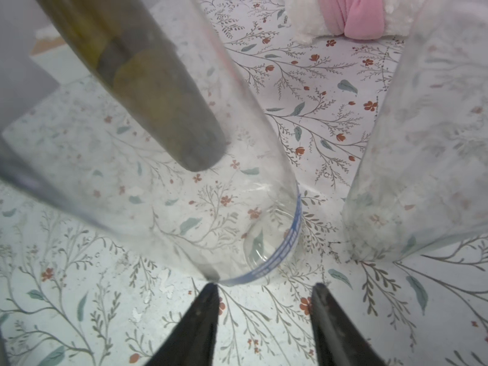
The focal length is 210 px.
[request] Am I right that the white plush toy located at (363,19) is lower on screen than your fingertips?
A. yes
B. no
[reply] B
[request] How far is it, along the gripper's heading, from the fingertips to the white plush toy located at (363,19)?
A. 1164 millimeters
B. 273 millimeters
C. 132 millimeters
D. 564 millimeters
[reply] B
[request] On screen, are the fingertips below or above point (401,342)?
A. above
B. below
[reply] A
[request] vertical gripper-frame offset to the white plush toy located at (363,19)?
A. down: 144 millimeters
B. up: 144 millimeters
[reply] B
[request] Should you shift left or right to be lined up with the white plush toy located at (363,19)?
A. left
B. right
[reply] B
